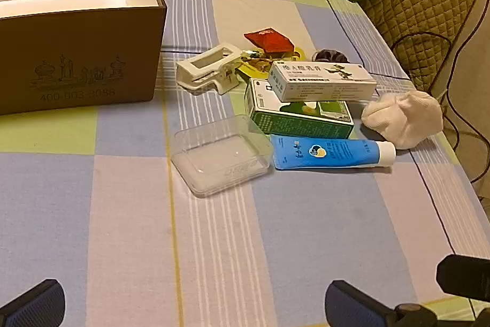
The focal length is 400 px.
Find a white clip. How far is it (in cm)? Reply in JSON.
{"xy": [212, 68], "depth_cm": 42.8}
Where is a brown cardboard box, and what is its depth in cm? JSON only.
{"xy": [39, 17], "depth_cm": 29.7}
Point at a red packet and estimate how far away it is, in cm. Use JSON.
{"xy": [272, 41], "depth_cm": 48.2}
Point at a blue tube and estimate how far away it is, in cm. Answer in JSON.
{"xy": [292, 152], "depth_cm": 40.2}
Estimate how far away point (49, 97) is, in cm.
37.5
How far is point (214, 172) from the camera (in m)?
0.375
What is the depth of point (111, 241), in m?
0.316
